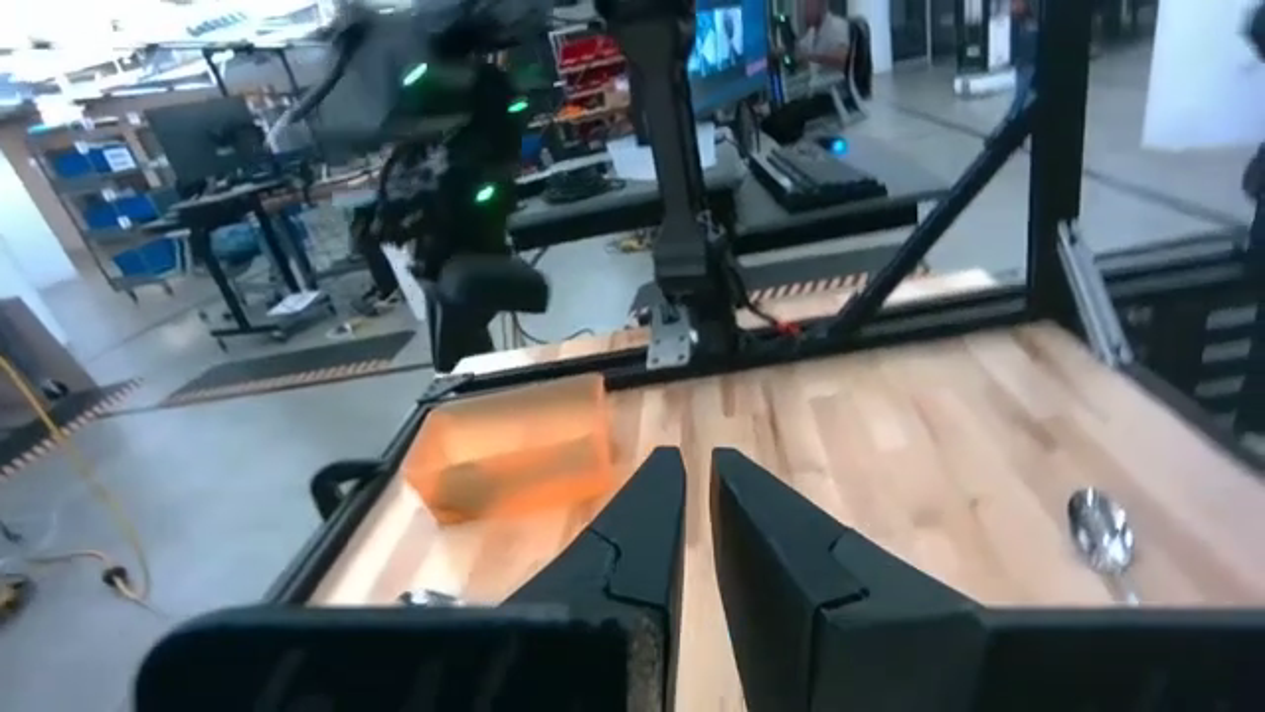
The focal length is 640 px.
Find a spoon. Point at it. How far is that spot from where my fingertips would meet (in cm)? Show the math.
Where the fingertips would meet: at (697, 473), depth ≈ 11.0 cm
Spoon: at (1096, 515), depth ≈ 41.5 cm
Ahead = object depth − fingertip depth = 41.5 − 11.0 = 30.5 cm
Right of the fingertips ≈ 29.0 cm
Down from the fingertips ≈ 8.1 cm
Straight-line distance = √(ahead² + right² + down²) = √(30.5² + 29.0² + 8.1²) = 42.9 cm
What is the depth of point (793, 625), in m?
0.065
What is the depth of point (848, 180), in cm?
105.6
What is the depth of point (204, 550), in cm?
224.7
